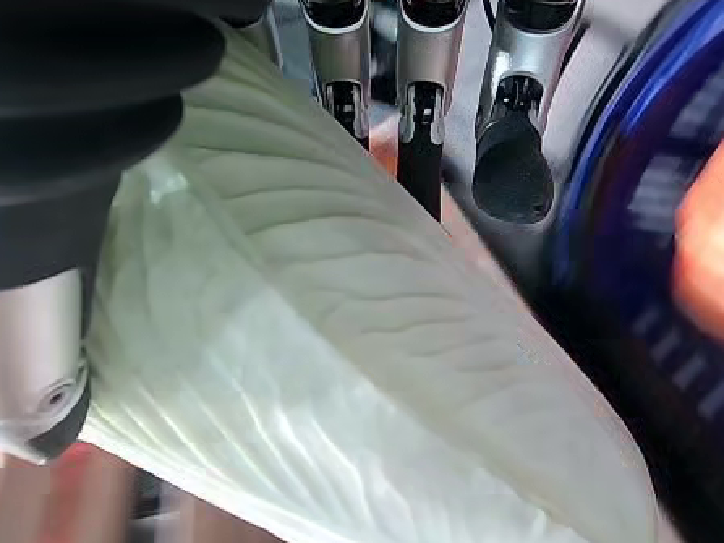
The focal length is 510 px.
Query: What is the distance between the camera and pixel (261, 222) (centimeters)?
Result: roughly 8.5 cm
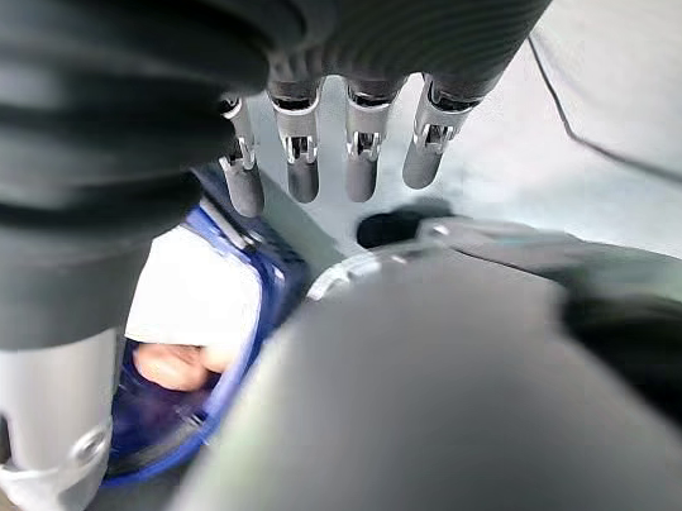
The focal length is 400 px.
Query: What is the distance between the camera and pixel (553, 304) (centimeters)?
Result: roughly 11.5 cm
